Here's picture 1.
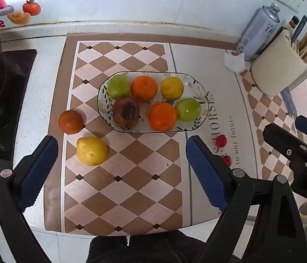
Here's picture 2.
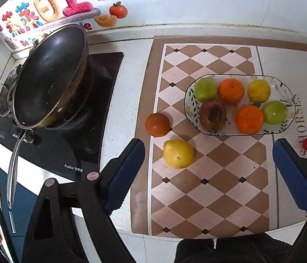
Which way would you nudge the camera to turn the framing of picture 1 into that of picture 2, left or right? Left.
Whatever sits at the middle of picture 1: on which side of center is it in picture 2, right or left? Right.
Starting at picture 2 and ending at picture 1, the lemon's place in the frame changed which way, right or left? Left.
